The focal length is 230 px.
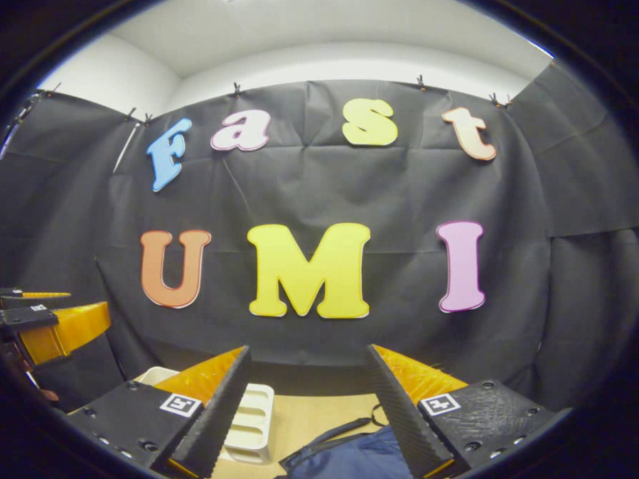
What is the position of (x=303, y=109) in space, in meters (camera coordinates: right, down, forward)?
(-0.046, -0.538, 0.729)

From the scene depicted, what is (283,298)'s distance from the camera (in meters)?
0.64

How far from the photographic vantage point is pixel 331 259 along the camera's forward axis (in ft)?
2.11

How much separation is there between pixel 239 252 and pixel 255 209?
0.506 feet

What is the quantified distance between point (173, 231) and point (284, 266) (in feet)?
1.31

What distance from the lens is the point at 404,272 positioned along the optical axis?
61.9 cm

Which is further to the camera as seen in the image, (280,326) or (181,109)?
(181,109)

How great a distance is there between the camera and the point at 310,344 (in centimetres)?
60.8

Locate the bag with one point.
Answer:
(351, 465)

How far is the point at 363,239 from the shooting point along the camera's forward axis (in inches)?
25.41

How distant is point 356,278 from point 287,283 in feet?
0.64

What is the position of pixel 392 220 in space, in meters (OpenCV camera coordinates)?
(0.209, -0.066, 0.653)

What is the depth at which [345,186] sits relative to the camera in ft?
2.23

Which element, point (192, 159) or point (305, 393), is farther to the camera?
point (192, 159)

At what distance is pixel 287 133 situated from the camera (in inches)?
28.34

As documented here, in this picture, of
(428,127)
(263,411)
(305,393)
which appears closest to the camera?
(263,411)

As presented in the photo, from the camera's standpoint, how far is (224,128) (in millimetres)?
738

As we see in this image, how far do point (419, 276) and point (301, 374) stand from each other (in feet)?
1.57
